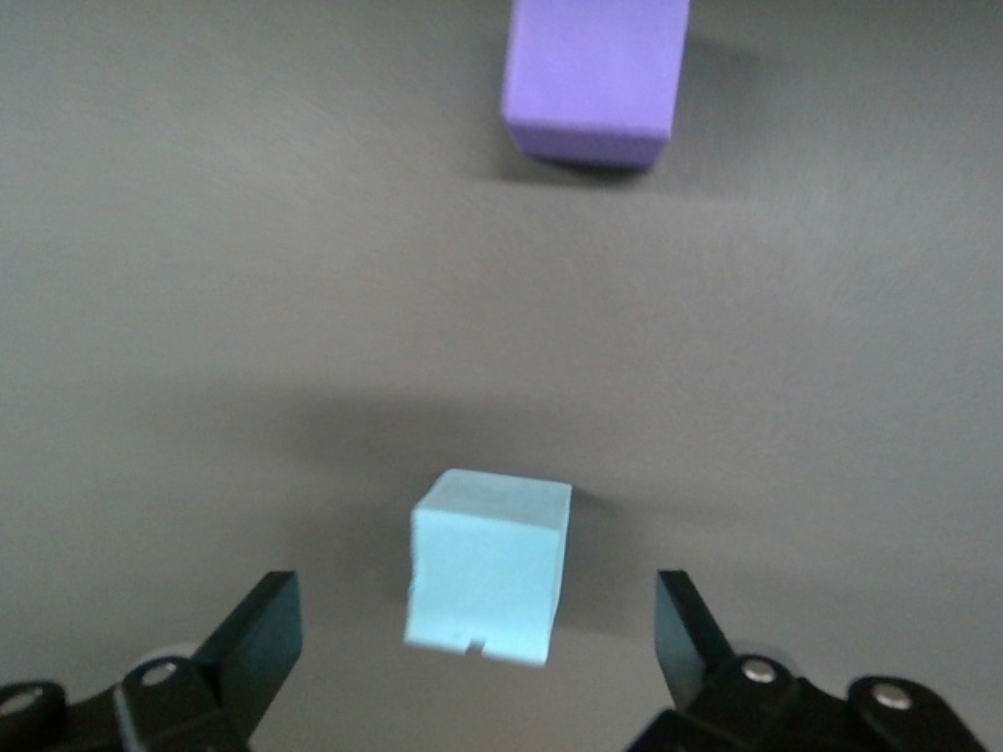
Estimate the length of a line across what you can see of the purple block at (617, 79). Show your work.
Actual size ≈ 6.3 cm
Opposite edges: (507, 68), (677, 86)
Apparent size = √((677 − 507)² + (86 − 68)²) = 171 px
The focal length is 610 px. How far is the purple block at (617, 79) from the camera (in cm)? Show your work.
Distance = focal length × actual size / apparent size = 610 × 6.3 / 171 = 22.5 cm
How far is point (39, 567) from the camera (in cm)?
35.0
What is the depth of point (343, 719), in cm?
33.7
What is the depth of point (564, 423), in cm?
29.7
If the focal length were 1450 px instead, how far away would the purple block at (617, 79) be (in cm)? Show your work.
Distance = focal length × actual size / apparent size = 1450 × 6.3 / 171 = 53.4 cm
